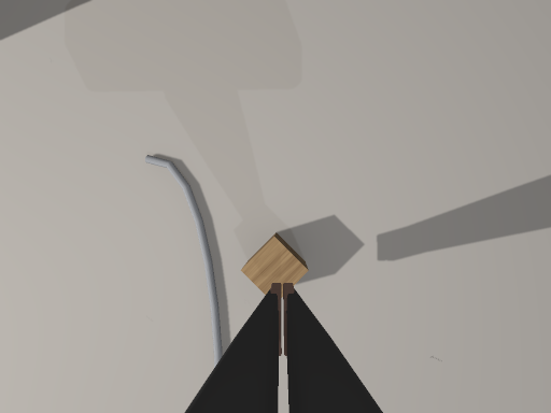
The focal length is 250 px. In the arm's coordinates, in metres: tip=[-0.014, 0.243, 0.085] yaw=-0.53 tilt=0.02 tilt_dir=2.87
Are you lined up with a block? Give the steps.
Block: pixel (274, 265)
Where the gripper would land: (282, 288)
Error right in the image ≈ -0.004 m
Error up in the image ≈ 0.014 m
Image right, in the arm's axes = (cos(yaw), sin(yaw)) = (cos(-0.53), sin(-0.53)) = (0.863, -0.506)
Image up, in the arm's axes = (-sin(yaw), cos(yaw)) = (0.506, 0.863)
Move = error right × image right + error up × image up = -0.004 × (0.863, -0.506) + 0.014 × (0.506, 0.863) = (0.004, 0.014) m
Target = tip + move = (-0.014, 0.243) + (0.004, 0.014) = (-0.010, 0.257) m
Distance to move = √(0.004² + 0.014²) = 0.015 m
Lined up (within 0.02 m)? 0.015 < 0.02, so yes
